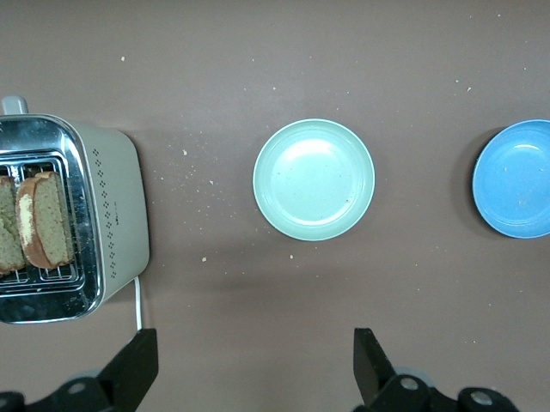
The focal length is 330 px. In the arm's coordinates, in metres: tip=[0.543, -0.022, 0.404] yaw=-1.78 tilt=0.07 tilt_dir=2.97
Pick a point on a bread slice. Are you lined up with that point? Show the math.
Bread slice: at (40, 208)
Spot straight below the gripper: (271, 209)
Gap right in the image ≈ -0.237 m
Gap up in the image ≈ 0.038 m
Image right, in the arm's axes = (cos(yaw), sin(yaw)) = (cos(-1.78), sin(-1.78)) = (-0.208, -0.978)
Image up, in the arm's axes = (-sin(yaw), cos(yaw)) = (0.978, -0.208)
Move = gap right × image right + gap up × image up = -0.237 × (-0.208, -0.978) + 0.038 × (0.978, -0.208) = (0.086, 0.224) m
Target = tip + move = (0.543, -0.022) + (0.086, 0.224) = (0.629, 0.202) m
Distance to move = √(0.086² + 0.224²) = 0.240 m
Lined up (within 0.02 m)? 0.240 ≥ 0.02, so no
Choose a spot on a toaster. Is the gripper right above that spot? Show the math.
Toaster: at (94, 159)
Spot straight below the gripper: (271, 209)
Gap right in the image ≈ -0.211 m
Gap up in the image ≈ 0.088 m
Image right, in the arm's axes = (cos(yaw), sin(yaw)) = (cos(-1.78), sin(-1.78)) = (-0.208, -0.978)
Image up, in the arm's axes = (-sin(yaw), cos(yaw)) = (0.978, -0.208)
Move = gap right × image right + gap up × image up = -0.211 × (-0.208, -0.978) + 0.088 × (0.978, -0.208) = (0.130, 0.188) m
Target = tip + move = (0.543, -0.022) + (0.130, 0.188) = (0.673, 0.166) m
Distance to move = √(0.130² + 0.188²) = 0.229 m
Lined up (within 0.02 m)? 0.229 ≥ 0.02, so no
